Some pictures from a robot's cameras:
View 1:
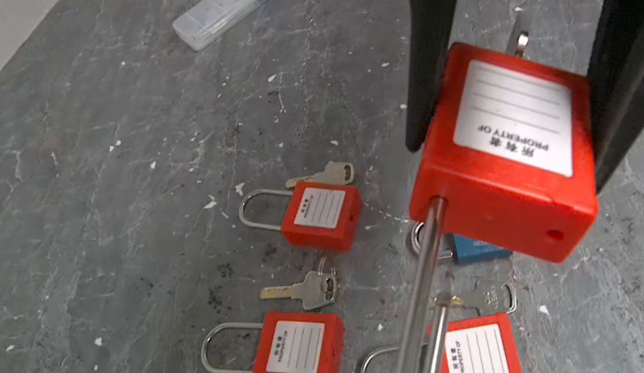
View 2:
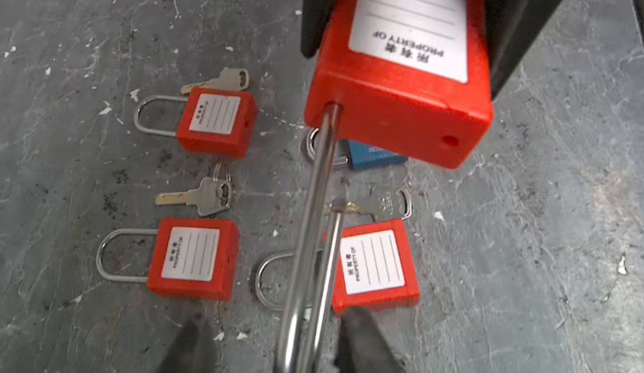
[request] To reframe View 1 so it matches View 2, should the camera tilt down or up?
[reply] down
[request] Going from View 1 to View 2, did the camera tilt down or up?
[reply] down
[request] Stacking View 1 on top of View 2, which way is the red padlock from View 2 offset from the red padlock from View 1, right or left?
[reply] left
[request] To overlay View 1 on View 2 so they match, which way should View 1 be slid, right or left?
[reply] left
